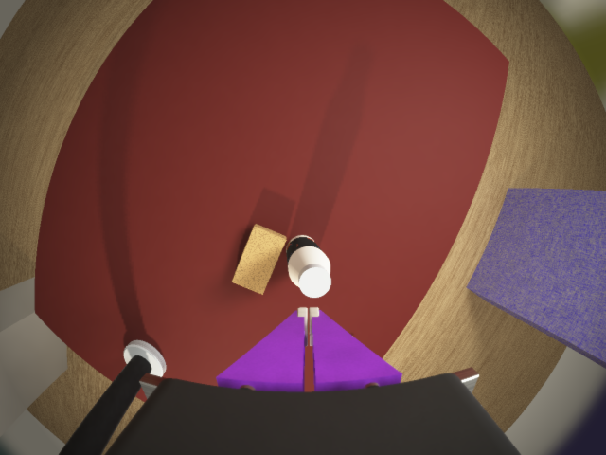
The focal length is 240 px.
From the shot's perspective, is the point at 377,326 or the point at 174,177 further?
the point at 377,326

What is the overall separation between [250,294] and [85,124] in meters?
0.44

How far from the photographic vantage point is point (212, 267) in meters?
0.34

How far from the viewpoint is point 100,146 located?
0.982 ft

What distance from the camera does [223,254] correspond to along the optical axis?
0.34 meters

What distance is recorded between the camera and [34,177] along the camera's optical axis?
0.88 meters

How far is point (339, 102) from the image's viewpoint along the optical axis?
1.091 feet

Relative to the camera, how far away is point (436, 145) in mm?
356

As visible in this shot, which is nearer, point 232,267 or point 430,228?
point 232,267

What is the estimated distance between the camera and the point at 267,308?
36.1 centimetres

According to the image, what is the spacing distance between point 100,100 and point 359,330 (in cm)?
62.6

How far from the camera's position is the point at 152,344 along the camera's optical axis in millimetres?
351

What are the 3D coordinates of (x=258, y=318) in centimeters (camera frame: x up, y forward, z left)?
(-14.4, 36.2, 7.2)

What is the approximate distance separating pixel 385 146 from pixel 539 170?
1.98 metres

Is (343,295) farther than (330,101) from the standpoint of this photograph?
Yes

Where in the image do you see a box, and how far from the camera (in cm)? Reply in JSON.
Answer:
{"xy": [258, 259], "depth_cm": 32.3}

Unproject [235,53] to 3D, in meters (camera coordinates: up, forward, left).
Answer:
(0.278, 0.306, 0.108)

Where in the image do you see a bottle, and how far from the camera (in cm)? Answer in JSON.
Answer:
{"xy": [312, 272], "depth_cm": 21.7}

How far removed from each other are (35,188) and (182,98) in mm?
1729
